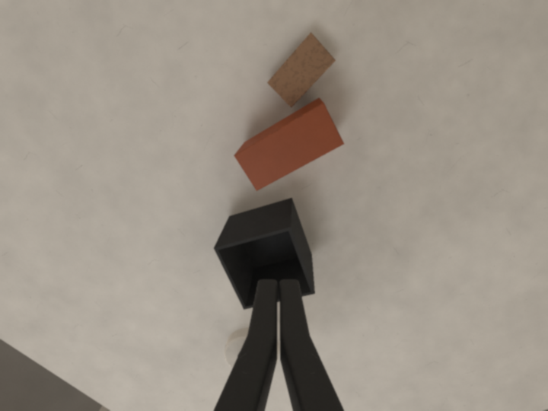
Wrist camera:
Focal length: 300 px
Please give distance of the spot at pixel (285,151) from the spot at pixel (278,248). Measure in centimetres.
16.7

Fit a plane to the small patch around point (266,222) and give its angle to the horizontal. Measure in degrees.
90

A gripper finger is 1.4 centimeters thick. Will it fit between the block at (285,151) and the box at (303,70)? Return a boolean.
false

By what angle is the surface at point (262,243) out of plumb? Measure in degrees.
90

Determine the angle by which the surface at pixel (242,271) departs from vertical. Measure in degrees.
0

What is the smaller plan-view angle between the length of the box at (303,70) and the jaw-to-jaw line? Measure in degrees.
46

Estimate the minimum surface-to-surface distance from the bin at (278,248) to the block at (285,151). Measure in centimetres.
4.4

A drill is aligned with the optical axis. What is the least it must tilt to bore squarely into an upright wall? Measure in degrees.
66

